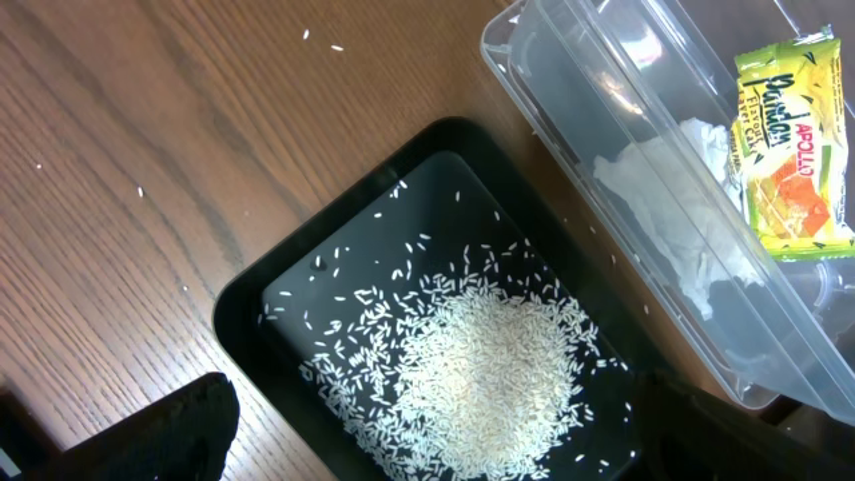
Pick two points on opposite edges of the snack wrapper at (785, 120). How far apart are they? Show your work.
Real size ≈ 13.0 cm
Edges: (780, 44), (796, 258)
Apparent size = √((796 − 780)² + (258 − 44)²) = 215 px
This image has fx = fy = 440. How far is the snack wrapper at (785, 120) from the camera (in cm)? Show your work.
Distance from the camera = focal length × real size ÷ apparent size = 440 × 13.0 ÷ 215 = 26.6 cm
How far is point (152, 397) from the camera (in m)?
0.259
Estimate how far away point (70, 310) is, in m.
0.255
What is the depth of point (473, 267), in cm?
28.4
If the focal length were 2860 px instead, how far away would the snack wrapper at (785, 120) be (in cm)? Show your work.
Distance from the camera = focal length × real size ÷ apparent size = 2860 × 13.0 ÷ 215 = 172.9 cm
